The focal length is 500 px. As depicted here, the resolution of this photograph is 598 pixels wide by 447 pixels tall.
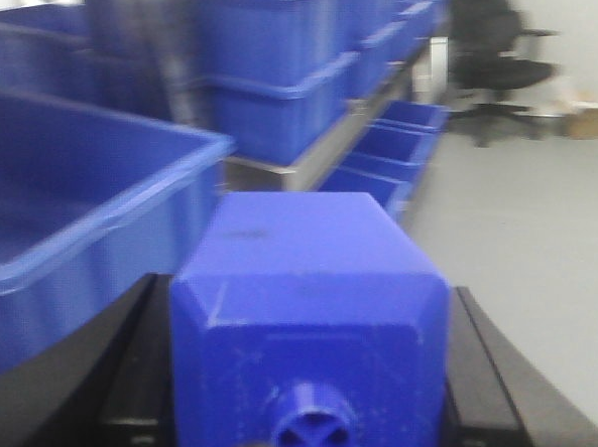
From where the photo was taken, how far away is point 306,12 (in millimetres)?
811

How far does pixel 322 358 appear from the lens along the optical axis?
0.076 metres

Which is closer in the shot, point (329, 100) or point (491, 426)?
point (491, 426)

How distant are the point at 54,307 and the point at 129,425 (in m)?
0.400

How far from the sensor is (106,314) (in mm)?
95

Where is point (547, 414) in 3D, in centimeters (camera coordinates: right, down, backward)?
(3.6, 2.8, -7.5)

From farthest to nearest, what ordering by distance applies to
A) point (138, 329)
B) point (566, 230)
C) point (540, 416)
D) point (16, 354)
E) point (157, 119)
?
point (566, 230) → point (157, 119) → point (16, 354) → point (138, 329) → point (540, 416)

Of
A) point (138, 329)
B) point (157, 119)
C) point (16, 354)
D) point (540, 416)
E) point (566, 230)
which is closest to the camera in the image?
point (540, 416)

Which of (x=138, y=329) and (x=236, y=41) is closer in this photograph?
(x=138, y=329)

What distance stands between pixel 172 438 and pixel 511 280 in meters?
2.178

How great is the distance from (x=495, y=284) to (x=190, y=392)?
2147mm

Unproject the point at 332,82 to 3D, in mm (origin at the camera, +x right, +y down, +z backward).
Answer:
(64, -272, -950)

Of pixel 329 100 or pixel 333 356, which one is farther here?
pixel 329 100

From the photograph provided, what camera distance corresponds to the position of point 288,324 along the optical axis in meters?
0.074

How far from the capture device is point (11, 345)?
1.345ft

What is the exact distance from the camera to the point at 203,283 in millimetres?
80

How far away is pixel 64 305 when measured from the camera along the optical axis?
0.440 metres

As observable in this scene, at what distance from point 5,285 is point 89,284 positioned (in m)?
0.091

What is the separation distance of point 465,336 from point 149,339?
0.197 feet

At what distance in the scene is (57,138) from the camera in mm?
748

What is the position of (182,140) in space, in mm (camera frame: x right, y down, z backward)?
(-155, -110, -655)

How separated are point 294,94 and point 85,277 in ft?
1.636

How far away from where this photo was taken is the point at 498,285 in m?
2.044
